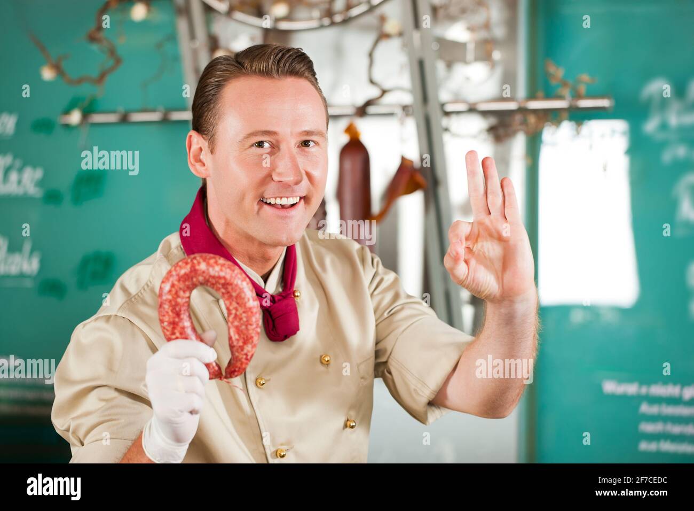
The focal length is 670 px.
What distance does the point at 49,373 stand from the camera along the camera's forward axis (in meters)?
2.06

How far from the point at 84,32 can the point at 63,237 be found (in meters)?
0.64

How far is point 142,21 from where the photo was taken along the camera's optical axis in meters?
2.08

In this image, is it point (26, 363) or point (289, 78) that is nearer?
point (289, 78)

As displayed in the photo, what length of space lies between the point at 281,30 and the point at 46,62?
0.74m

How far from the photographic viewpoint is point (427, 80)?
2115mm

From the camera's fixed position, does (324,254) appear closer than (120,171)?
Yes

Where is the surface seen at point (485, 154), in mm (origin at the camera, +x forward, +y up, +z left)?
(2152, 326, -448)

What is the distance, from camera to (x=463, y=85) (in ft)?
7.06

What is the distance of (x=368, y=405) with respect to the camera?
5.39 feet

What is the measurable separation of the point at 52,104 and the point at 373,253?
1.11 metres

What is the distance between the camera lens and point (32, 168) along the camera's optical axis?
207cm

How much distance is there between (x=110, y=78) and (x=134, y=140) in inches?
8.4

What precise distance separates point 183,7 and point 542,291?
4.78ft

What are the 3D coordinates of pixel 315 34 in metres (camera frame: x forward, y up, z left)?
(2.12, 0.70, 0.10)

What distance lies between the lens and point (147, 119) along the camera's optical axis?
2072mm

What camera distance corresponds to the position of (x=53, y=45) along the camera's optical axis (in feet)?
6.79

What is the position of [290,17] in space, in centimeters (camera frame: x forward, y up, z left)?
(212, 76, 18)

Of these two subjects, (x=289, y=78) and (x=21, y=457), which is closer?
(x=289, y=78)

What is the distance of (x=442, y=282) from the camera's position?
2174 mm

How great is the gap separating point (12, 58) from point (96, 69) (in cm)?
26
